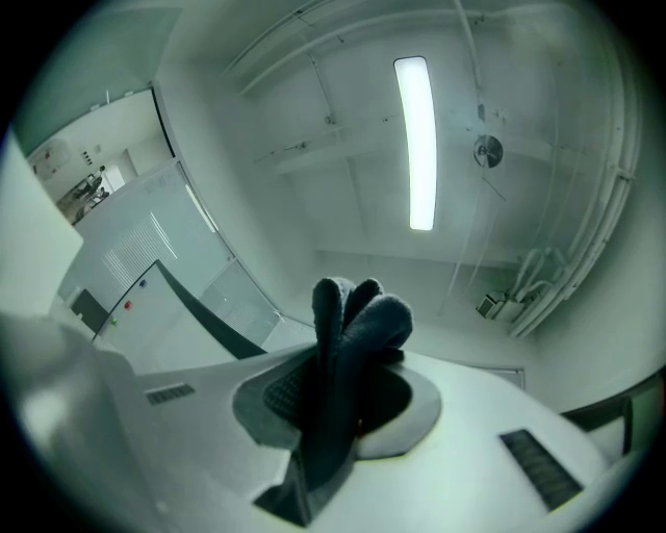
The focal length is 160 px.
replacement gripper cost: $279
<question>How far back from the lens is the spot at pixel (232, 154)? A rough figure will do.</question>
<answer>1.4 metres.</answer>
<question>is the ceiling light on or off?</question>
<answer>it's on</answer>
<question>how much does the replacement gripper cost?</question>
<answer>$279</answer>
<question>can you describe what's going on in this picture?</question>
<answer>it's a fisheye view looking up into a pale room with pipes along the ceiling and a long bright light. a dark, fuzzy gripper or gloved hand sticks up in the middle from a white surface. there's a glass partition on the left and a board with a few small coloured dots in front of it.</answer>
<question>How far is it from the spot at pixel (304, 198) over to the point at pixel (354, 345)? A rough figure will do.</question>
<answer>2.5 metres.</answer>
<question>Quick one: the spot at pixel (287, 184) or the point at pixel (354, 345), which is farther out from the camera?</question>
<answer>The spot at pixel (287, 184).</answer>
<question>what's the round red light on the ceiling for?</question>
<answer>the ceiling light is actually long and white, not round and red</answer>
